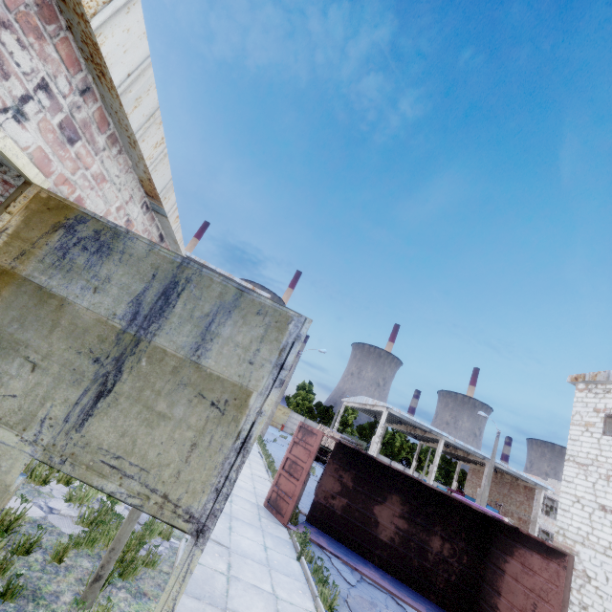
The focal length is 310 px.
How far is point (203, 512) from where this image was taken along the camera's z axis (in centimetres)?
215

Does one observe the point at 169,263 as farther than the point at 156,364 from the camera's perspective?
Yes

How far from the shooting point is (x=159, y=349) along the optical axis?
2.43 meters

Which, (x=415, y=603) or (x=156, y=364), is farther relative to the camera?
(x=415, y=603)

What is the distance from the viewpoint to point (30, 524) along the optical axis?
190 inches

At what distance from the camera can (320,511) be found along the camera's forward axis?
36.4 feet

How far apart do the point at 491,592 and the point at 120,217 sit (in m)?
13.1

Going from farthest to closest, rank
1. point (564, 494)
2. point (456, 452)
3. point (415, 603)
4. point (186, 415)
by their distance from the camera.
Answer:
point (456, 452) > point (564, 494) > point (415, 603) > point (186, 415)

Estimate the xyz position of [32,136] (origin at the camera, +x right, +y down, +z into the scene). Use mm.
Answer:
(-2239, -1392, 2510)

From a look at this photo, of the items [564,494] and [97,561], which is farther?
[564,494]

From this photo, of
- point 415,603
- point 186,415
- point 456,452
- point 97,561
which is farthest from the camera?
point 456,452

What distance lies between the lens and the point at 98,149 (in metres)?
3.20

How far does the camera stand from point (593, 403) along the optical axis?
15258 mm

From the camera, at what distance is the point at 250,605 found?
17.7ft

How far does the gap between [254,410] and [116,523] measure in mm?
5002

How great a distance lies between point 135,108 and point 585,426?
21132 mm

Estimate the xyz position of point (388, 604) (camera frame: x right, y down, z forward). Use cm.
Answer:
(218, 787, 806)

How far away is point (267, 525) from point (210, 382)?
925 centimetres

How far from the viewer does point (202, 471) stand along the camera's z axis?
7.30 ft

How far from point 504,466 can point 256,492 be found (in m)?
32.6

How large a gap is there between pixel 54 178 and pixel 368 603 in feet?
34.0

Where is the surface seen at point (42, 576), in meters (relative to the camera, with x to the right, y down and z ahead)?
(-3.48, 3.57, 4.04)

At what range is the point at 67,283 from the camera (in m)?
2.47
